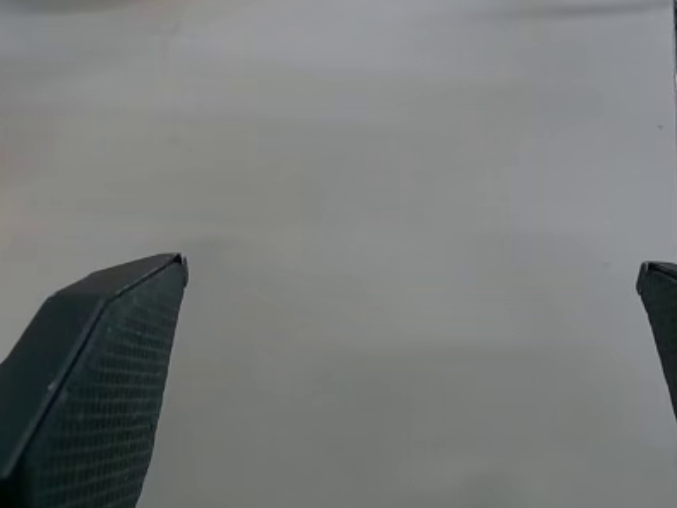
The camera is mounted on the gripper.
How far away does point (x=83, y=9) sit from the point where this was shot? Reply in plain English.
Close to 18.0 cm.
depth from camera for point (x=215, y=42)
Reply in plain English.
Point (x=215, y=42) sits about 18.3 cm away.
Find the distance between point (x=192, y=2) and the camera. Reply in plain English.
About 19.4 cm from the camera.
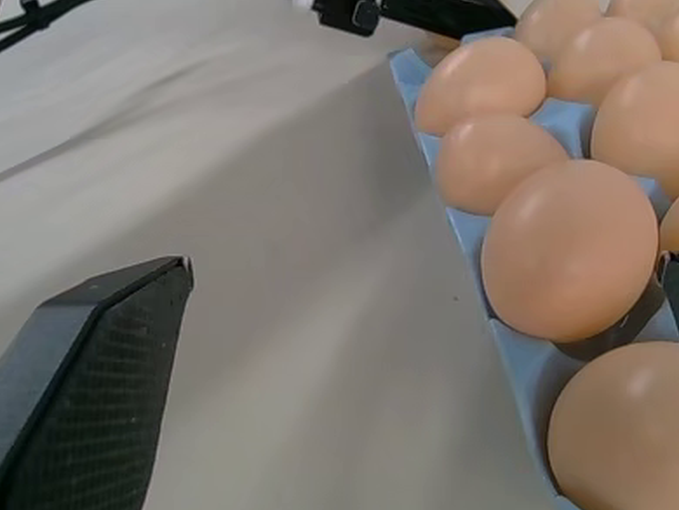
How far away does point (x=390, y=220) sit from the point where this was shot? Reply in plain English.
Close to 26.3 cm.
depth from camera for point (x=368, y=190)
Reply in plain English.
Point (x=368, y=190) sits about 28.0 cm away.
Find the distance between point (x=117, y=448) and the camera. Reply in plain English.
About 7.9 cm from the camera.
